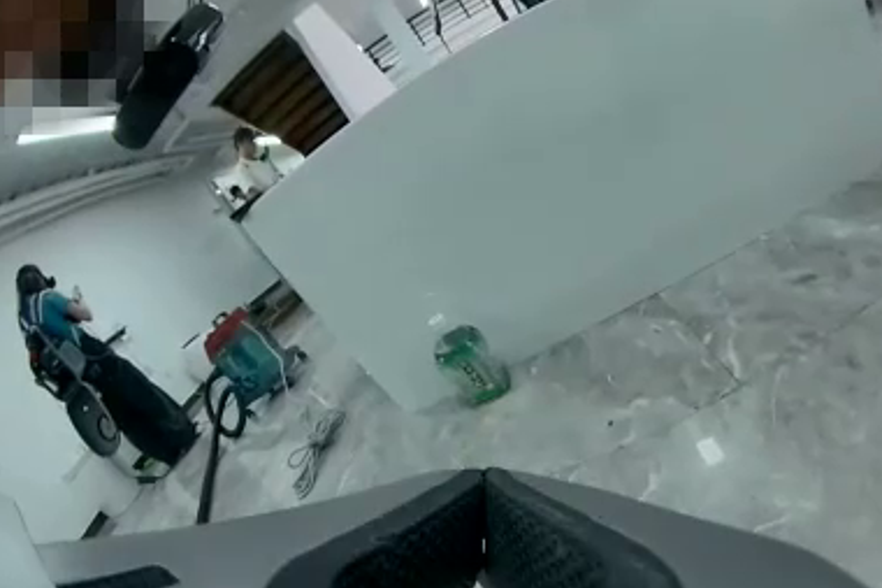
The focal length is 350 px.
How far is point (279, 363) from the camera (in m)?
1.545
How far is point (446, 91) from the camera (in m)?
0.513
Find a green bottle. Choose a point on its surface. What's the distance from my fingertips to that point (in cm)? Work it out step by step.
Where the fingertips would meet: pixel (463, 459), depth ≈ 10.7 cm
Green bottle: pixel (463, 352), depth ≈ 62.9 cm
Ahead = object depth - fingertip depth = 62.9 - 10.7 = 52.2 cm
Right of the fingertips ≈ -3.3 cm
Down from the fingertips ≈ 5.1 cm
Distance = √(ahead² + right² + down²) = √(52.2² + (-3.3)² + 5.1²) = 52.6 cm
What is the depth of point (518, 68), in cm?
49.7
